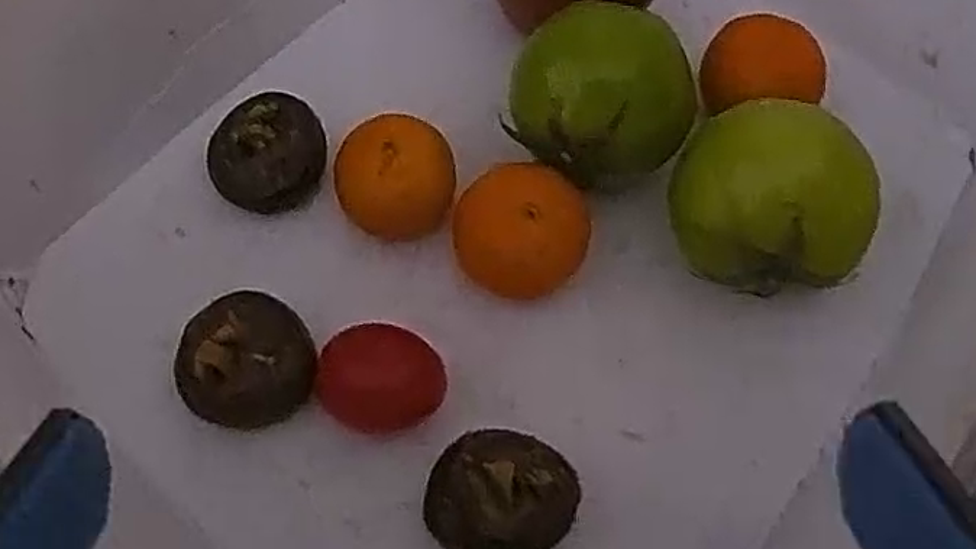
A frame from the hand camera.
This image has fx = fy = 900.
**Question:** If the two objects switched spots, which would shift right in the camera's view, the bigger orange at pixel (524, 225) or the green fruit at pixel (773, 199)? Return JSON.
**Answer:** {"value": "the bigger orange"}

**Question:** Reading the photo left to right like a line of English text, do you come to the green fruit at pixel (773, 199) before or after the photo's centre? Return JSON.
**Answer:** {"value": "after"}

